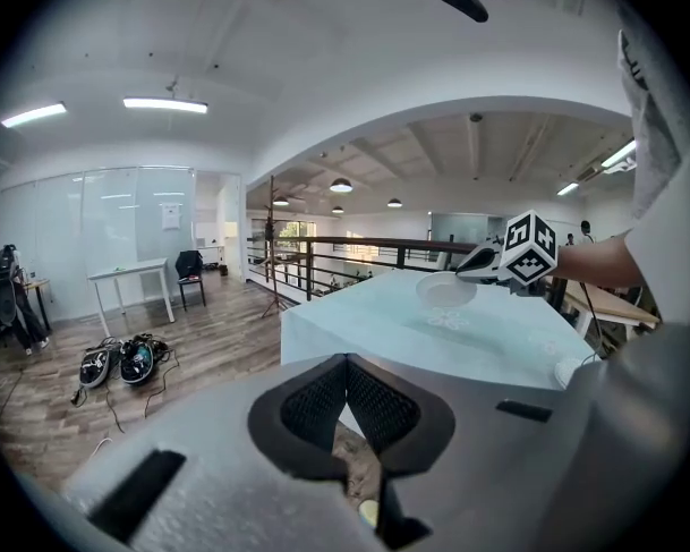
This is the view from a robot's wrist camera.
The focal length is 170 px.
Judging from the image, how far is the white plate at column 445, row 289 from the pale blue flowered tablecloth at column 411, row 334 (metres)? Roughly 0.16 m.
Work out how far the surface at column 382, row 145 is from the camera's viewpoint. Report lengths in metres. Roughly 4.08 m.
Depth comparison between the white plate at column 445, row 289 and the pale blue flowered tablecloth at column 411, row 334: which is farther? The pale blue flowered tablecloth.
How far is the surface at column 386, row 346 away from the surface at column 273, row 154 (metres)? Roughly 3.22 m.
What's the depth of the surface at column 417, row 150 in this frame (metres)? Roughly 4.05 m.
